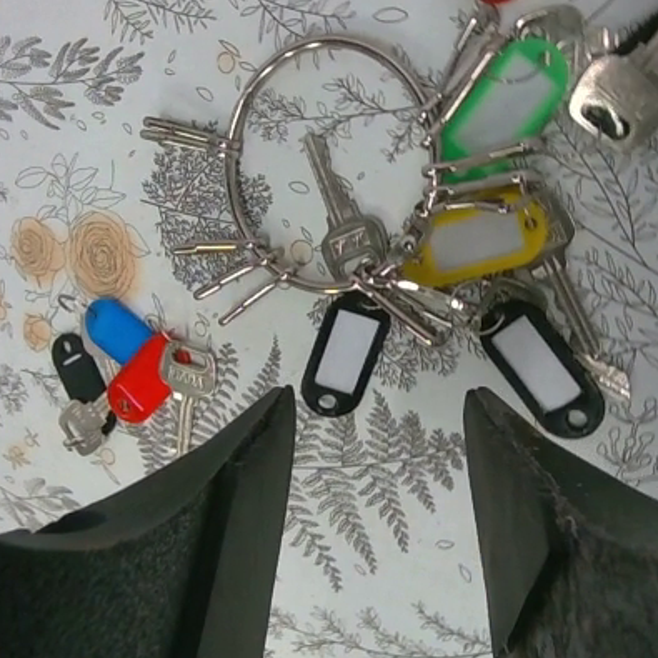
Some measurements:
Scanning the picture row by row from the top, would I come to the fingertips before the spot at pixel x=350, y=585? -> yes
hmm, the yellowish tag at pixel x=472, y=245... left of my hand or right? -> right
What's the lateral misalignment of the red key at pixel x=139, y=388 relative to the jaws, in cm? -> left by 10.1 centimetres
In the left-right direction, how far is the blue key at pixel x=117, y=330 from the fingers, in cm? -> left by 11.1 centimetres
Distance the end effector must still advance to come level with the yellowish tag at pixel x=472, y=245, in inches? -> approximately 2.6 inches
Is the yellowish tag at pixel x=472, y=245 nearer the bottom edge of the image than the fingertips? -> no
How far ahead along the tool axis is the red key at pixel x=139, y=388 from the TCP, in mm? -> approximately 70 millimetres
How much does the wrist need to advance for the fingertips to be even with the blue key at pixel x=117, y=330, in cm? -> approximately 8.9 centimetres
